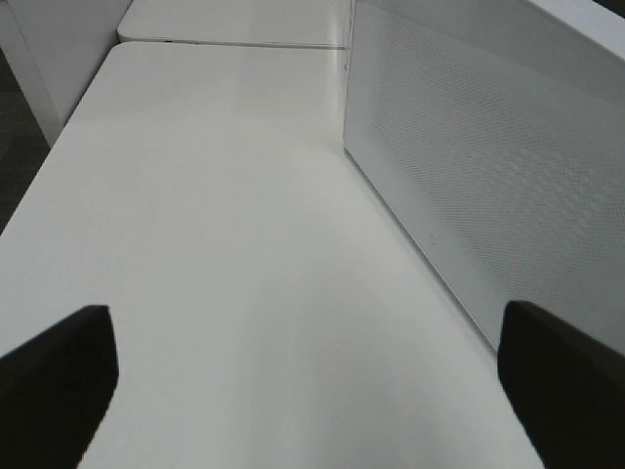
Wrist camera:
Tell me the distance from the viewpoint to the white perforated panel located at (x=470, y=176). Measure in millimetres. 351 mm
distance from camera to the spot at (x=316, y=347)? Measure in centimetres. 39.4 cm
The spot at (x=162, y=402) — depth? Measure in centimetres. 36.4 cm
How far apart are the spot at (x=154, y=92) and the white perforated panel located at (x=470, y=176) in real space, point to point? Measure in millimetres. 444 mm
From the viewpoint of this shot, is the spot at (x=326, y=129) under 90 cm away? yes
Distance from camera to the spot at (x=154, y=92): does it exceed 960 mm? no
